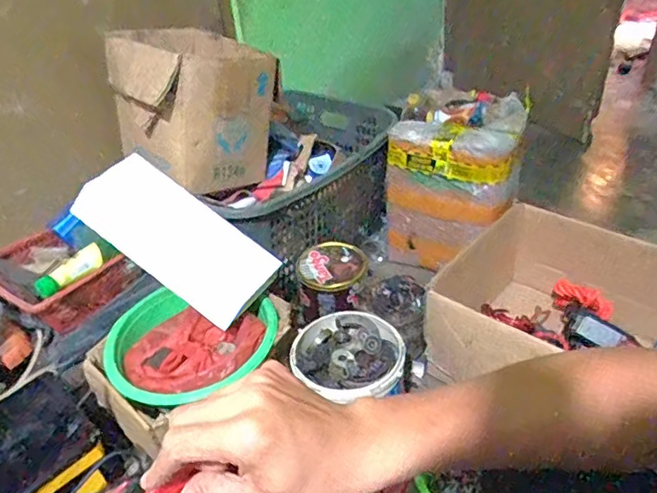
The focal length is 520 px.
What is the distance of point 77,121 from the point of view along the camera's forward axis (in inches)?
40.49

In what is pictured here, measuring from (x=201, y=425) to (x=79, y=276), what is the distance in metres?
0.657

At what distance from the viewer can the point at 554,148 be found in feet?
5.565

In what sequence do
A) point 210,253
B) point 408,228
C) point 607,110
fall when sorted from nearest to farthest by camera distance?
point 210,253
point 408,228
point 607,110

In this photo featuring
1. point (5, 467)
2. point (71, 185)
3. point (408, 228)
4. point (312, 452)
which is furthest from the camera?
point (408, 228)

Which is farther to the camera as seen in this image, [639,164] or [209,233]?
[639,164]

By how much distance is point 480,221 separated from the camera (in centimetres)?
114.4

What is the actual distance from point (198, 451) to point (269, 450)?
0.124 ft

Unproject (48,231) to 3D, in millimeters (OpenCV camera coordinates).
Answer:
(-562, -30, 1051)

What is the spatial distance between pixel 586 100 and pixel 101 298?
1732mm

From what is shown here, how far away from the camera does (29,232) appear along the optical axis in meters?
1.048

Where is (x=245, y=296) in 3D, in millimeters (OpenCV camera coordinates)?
(-144, 86, 905)

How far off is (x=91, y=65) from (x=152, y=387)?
24.89 inches

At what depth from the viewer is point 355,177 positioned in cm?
117.9

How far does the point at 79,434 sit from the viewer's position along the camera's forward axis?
2.453 feet

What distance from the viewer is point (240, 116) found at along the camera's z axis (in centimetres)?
95.4

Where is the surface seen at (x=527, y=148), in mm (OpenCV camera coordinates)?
(431, -212, 1127)

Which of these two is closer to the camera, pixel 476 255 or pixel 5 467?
pixel 5 467

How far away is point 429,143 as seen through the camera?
106.9cm

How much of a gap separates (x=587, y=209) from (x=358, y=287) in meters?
0.781

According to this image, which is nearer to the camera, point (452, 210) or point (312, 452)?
point (312, 452)

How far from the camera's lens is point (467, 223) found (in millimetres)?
1143

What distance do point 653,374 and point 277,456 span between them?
24.5cm
